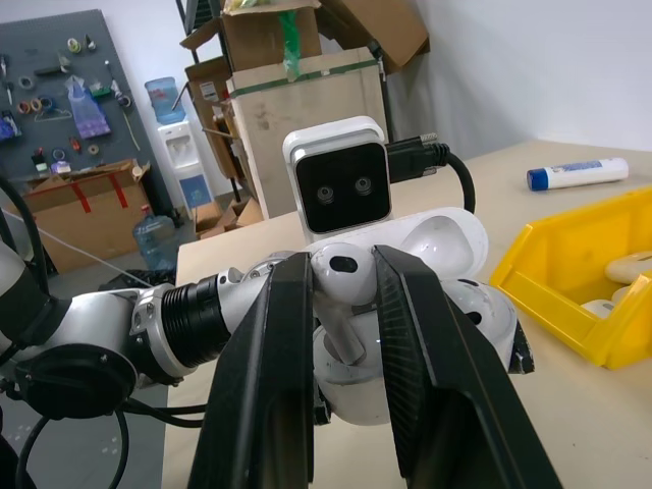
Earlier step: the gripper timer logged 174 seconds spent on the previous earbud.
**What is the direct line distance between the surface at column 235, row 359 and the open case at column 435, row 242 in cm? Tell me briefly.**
Estimated: 8.0 cm.

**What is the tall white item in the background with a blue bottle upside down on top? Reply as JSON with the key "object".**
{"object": "water dispenser"}

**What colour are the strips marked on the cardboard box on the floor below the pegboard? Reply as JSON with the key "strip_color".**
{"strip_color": "red"}

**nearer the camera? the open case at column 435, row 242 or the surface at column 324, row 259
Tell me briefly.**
The surface at column 324, row 259, by the look of it.

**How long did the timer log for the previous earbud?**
The timer logged 174 seconds for the previous earbud.

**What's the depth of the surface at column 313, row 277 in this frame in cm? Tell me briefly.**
I'd say 9.5 cm.

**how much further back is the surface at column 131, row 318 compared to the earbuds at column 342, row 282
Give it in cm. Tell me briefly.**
My estimate is 16.7 cm.

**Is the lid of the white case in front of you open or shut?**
The lid of the white case is open.

